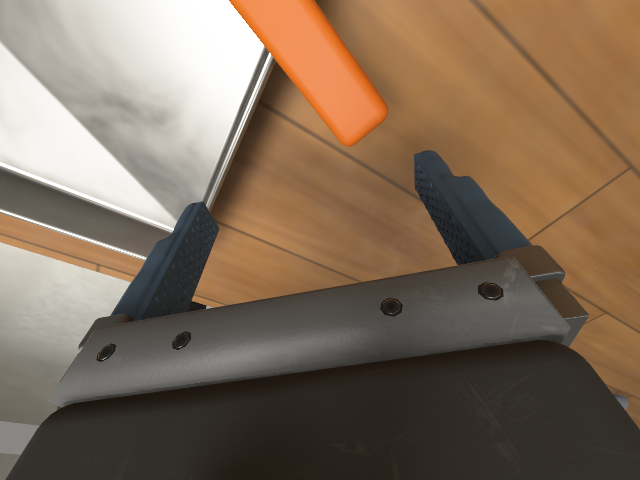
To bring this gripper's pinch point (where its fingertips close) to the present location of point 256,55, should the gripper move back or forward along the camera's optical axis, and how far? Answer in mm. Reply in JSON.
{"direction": "forward", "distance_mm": 32}

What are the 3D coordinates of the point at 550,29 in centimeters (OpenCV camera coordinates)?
(14.9, -13.6, 18.4)

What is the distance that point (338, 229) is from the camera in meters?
0.286

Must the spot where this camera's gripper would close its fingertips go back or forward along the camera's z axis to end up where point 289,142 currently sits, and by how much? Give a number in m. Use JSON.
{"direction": "forward", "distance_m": 0.075}

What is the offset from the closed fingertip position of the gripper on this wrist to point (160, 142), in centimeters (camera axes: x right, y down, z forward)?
(-11.6, -5.1, 6.7)

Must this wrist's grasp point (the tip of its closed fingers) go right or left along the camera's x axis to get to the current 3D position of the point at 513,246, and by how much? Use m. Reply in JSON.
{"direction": "right", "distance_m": 0.062}

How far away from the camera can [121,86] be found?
0.636 ft

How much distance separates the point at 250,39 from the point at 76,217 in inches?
7.77

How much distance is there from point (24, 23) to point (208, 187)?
0.455ft

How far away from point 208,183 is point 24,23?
136 millimetres

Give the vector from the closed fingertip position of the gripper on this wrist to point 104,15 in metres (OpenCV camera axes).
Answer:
(-0.122, -0.109, 0.017)

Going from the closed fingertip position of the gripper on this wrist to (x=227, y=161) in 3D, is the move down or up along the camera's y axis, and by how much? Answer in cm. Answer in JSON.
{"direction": "up", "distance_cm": 2.7}

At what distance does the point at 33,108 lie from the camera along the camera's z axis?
201 mm

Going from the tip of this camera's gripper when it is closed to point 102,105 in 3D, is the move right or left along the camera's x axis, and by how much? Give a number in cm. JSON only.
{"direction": "left", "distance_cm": 14.7}

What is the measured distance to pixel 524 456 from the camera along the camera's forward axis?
0.129 feet

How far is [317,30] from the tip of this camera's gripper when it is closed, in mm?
74

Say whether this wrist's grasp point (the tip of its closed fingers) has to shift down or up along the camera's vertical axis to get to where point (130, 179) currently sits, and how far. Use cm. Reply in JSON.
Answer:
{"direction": "up", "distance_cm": 2.6}

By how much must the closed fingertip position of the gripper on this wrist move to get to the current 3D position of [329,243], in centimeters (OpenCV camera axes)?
(1.6, 2.8, 14.5)

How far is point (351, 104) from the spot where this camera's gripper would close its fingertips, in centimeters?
4.9

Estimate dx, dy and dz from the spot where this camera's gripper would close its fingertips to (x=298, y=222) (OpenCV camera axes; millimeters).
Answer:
(-15, 7, 127)
